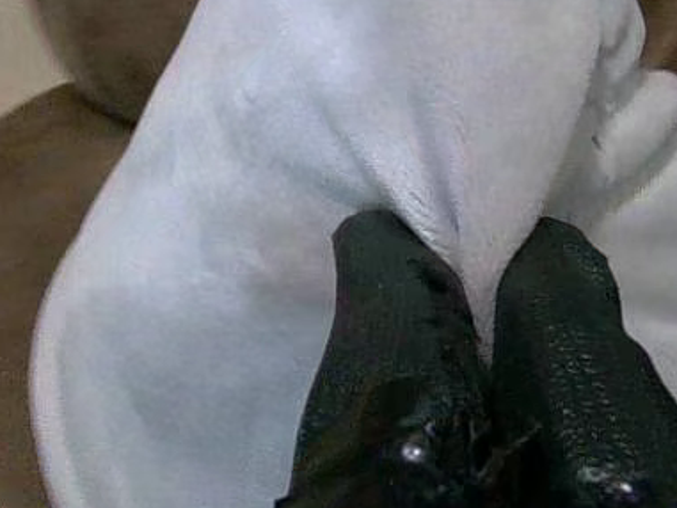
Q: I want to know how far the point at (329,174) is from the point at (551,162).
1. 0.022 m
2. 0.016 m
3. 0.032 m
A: 3
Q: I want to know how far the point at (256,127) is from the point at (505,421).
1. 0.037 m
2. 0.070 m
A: 2
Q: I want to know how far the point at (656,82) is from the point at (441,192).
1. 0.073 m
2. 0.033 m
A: 1
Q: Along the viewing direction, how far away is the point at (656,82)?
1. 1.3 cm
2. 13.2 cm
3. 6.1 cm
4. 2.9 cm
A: 2
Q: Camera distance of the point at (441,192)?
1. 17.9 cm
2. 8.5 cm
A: 2
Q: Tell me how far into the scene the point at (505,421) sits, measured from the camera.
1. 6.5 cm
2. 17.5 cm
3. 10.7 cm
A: 1
